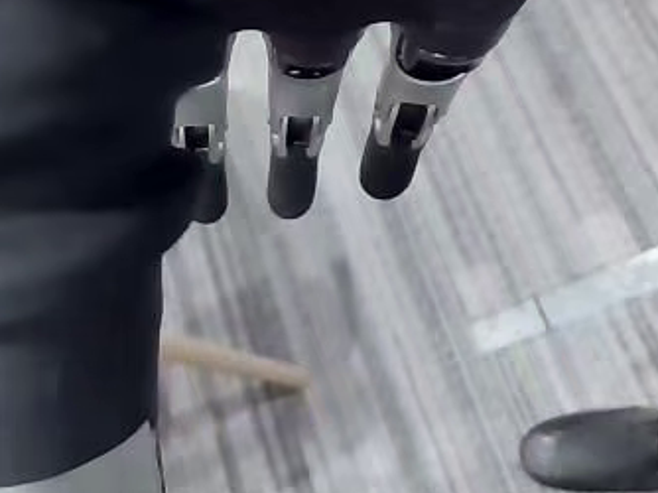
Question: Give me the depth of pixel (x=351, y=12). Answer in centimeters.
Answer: About 7.9 centimetres

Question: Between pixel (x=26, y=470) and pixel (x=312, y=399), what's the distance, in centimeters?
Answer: About 60.8 centimetres

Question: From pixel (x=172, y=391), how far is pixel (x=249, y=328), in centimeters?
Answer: About 13.3 centimetres

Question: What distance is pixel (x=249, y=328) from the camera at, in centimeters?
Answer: About 69.7 centimetres

